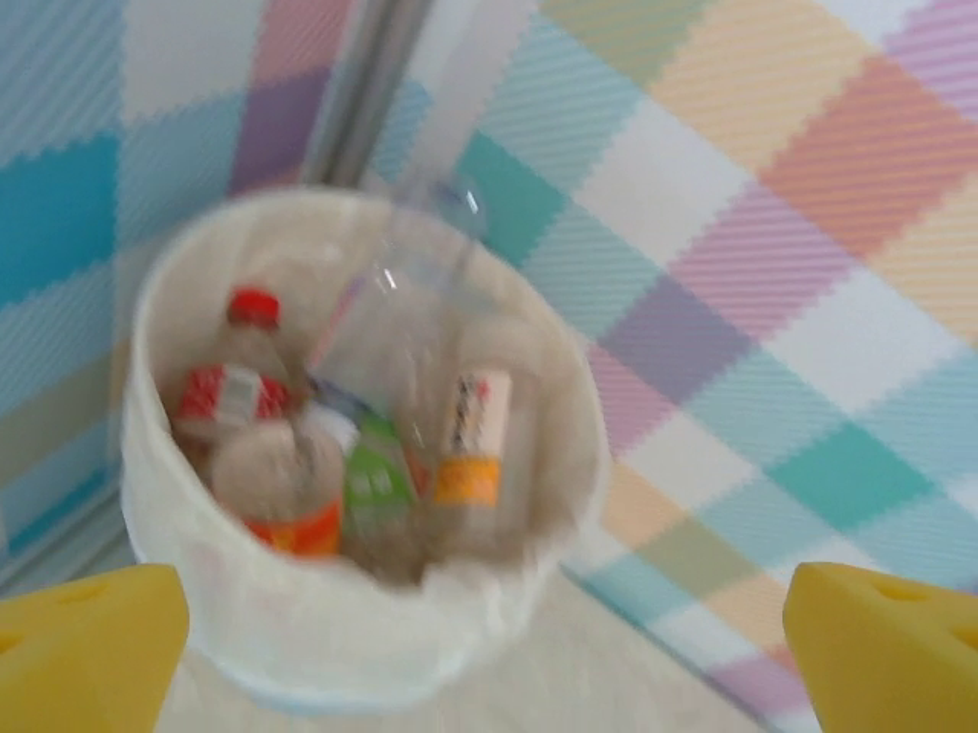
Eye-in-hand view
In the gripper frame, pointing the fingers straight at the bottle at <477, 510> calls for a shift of 0.2 cm left and 14.2 cm down.
